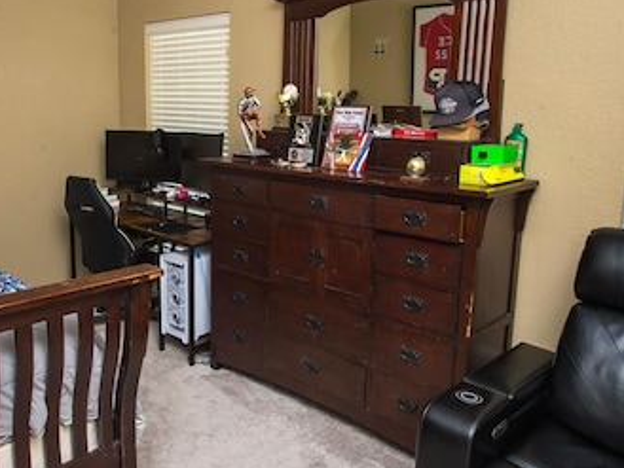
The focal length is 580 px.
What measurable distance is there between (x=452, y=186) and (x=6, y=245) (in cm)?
297

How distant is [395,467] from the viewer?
242cm

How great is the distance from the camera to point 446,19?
258cm

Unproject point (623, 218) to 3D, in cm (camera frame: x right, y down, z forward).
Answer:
(112, -6, 232)

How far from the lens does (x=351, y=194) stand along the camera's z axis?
2434mm

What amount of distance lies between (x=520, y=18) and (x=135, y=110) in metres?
2.71

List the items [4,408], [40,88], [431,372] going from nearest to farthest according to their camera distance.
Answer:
[4,408], [431,372], [40,88]

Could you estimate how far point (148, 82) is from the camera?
3982mm

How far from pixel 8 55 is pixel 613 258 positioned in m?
3.50

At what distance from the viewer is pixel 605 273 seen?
6.49 feet

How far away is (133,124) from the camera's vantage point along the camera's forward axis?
4.14 m

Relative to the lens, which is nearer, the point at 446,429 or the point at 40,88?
the point at 446,429

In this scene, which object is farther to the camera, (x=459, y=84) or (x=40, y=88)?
(x=40, y=88)

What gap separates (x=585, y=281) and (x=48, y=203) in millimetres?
3320

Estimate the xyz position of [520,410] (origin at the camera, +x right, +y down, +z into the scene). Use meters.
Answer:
(0.62, 0.53, 1.90)

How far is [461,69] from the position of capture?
2.57 metres

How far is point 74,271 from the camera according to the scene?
4.15 m

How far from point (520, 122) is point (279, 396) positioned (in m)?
1.65

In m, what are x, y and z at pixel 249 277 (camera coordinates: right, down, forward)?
(-0.32, 0.21, 2.87)

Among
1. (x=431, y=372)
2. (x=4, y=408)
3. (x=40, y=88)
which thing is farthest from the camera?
(x=40, y=88)

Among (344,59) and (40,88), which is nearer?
(344,59)

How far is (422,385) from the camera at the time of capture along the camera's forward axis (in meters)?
2.37

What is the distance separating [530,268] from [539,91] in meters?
0.71
